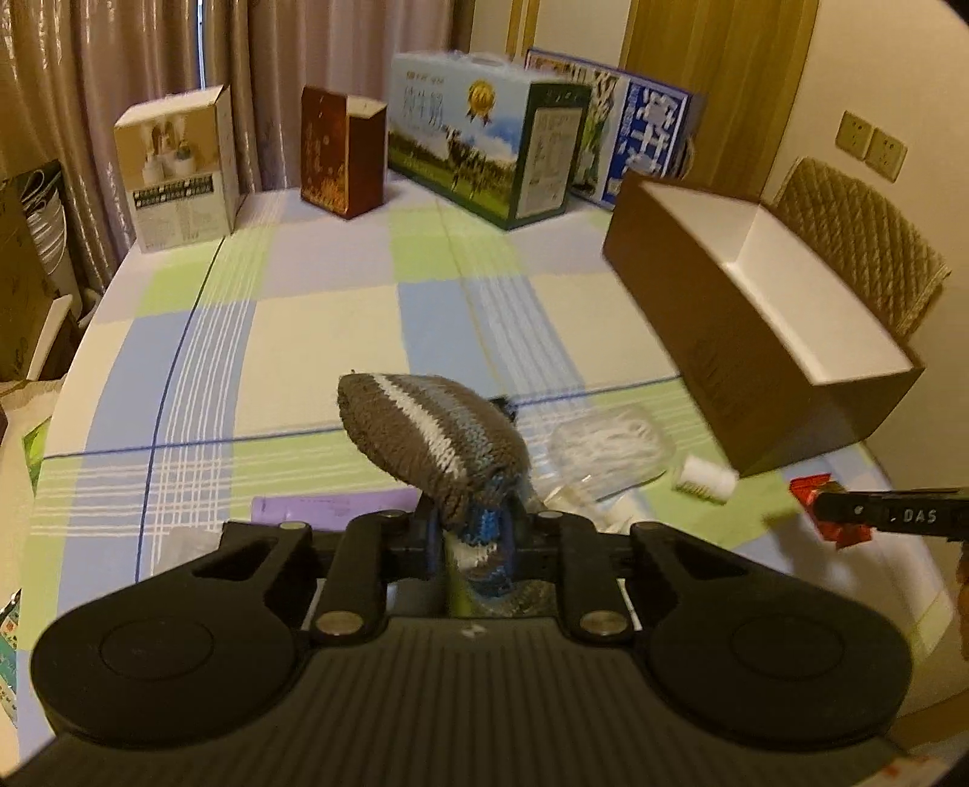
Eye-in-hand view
How broad is the striped knit hat? 1.3 inches
